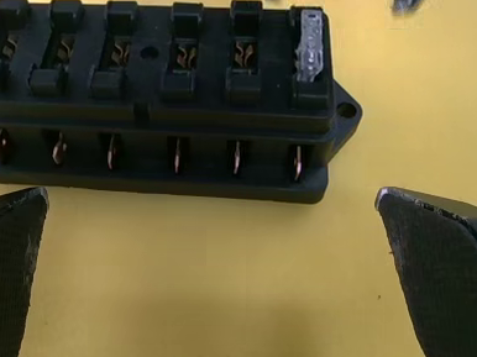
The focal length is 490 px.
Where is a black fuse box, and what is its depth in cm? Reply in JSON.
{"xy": [182, 98], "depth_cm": 12.3}
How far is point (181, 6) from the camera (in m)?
0.135
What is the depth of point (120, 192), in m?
0.150
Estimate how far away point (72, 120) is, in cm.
13.2
